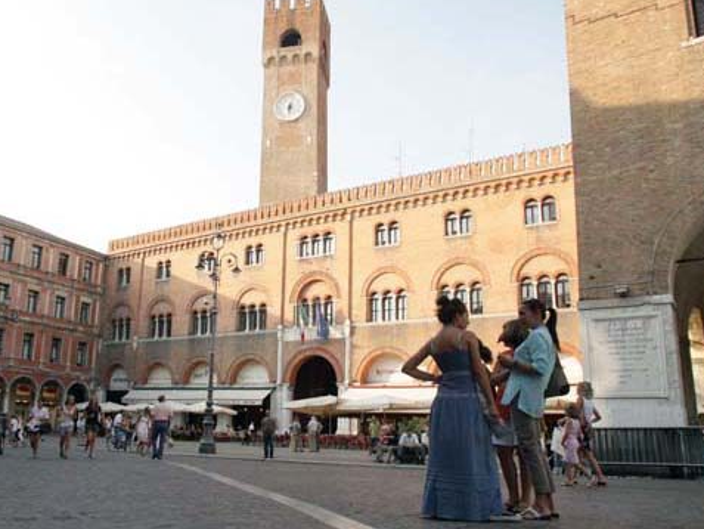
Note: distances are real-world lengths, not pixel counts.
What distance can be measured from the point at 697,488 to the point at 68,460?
12.7m

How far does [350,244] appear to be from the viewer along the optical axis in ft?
109

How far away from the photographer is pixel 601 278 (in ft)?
44.0

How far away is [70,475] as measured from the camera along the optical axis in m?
10.2

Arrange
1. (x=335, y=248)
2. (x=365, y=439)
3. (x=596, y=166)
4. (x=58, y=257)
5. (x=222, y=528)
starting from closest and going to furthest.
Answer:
(x=222, y=528)
(x=596, y=166)
(x=365, y=439)
(x=335, y=248)
(x=58, y=257)

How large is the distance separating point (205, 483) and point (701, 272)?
13.1m

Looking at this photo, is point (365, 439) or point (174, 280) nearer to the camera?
point (365, 439)

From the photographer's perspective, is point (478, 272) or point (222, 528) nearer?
point (222, 528)

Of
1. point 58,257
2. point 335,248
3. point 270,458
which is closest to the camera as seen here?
point 270,458

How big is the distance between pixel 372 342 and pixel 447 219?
6.63 meters

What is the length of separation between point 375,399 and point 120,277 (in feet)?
74.5

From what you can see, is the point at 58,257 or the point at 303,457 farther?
the point at 58,257

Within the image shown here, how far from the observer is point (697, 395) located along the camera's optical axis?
19261 millimetres

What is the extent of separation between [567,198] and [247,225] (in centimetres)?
1740

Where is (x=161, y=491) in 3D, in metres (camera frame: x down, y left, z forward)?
(2.58, 2.17, 7.66)

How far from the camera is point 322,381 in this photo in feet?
114

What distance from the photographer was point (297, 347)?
33.5 metres

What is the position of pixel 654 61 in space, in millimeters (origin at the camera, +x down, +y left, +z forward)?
(-4218, -6297, 13994)

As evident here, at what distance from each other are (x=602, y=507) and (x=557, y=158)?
23428 mm

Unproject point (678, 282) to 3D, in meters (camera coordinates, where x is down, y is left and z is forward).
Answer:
(0.41, -7.27, 14.85)

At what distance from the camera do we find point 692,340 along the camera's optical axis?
761 inches

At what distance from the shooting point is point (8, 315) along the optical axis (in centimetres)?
3839

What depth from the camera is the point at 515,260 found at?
2834 centimetres
